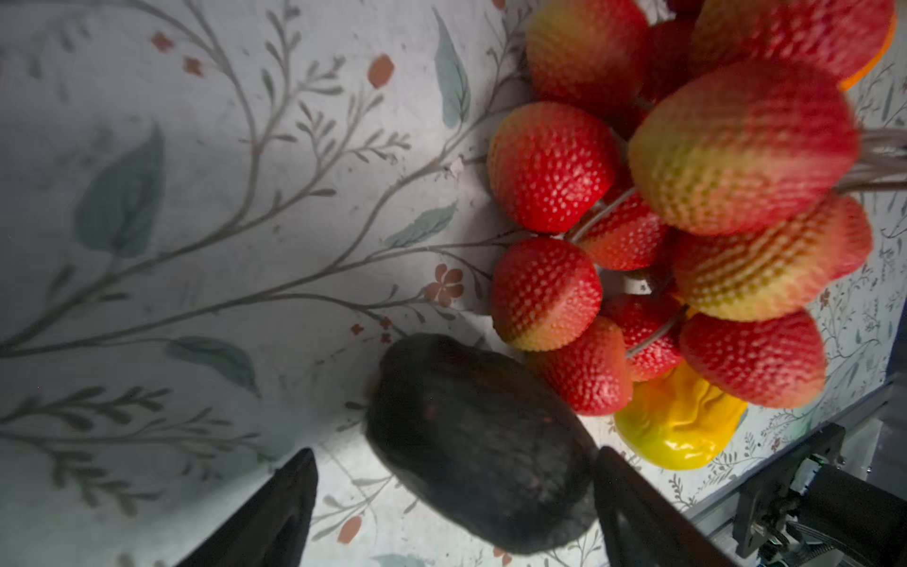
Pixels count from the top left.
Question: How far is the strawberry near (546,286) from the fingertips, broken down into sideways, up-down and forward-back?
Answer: right 1.2 in / up 1.7 in / forward 1.0 in

